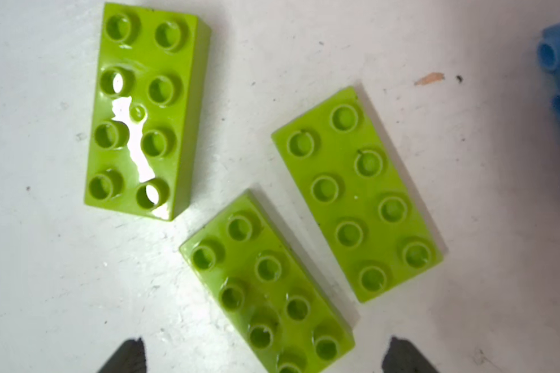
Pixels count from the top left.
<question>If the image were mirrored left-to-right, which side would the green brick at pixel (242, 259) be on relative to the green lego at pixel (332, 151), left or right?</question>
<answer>Right.</answer>
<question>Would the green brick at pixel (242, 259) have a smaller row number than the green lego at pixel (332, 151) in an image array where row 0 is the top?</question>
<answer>No.</answer>
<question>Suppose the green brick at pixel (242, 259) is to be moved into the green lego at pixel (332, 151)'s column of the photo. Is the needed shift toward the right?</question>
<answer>Yes.</answer>
